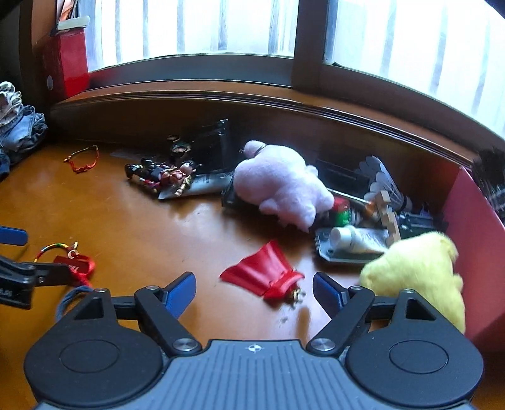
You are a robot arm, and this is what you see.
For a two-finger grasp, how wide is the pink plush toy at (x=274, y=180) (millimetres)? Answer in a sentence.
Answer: Side to side, the width of the pink plush toy at (x=274, y=180) is about 88 millimetres.
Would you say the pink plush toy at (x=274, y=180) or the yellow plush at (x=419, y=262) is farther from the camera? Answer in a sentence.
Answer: From the camera's viewpoint, the farther of the pink plush toy at (x=274, y=180) and the yellow plush at (x=419, y=262) is the pink plush toy.
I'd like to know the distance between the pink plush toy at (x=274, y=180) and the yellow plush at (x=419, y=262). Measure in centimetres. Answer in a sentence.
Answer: The direct distance between the pink plush toy at (x=274, y=180) and the yellow plush at (x=419, y=262) works out to 13.9 centimetres.
